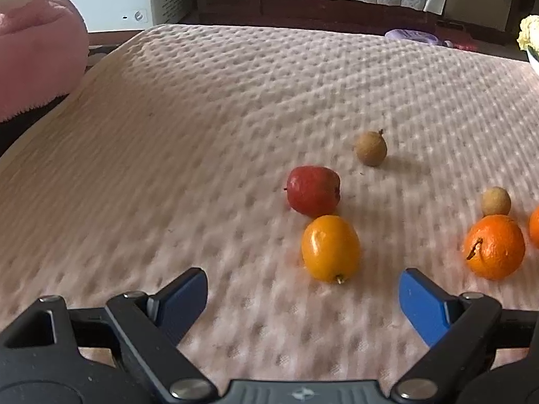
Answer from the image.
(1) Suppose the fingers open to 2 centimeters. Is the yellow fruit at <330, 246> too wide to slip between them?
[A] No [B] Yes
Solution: B
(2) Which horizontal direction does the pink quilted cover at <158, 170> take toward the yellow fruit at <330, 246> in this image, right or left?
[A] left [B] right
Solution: B
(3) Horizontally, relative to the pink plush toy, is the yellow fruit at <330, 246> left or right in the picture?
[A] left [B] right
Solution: B
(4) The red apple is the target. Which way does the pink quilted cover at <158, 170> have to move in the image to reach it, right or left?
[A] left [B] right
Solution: B
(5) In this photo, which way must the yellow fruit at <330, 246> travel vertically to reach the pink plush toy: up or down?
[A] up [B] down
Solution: A
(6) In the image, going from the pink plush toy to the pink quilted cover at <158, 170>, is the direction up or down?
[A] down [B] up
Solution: A
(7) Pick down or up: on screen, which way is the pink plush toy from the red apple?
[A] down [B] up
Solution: B
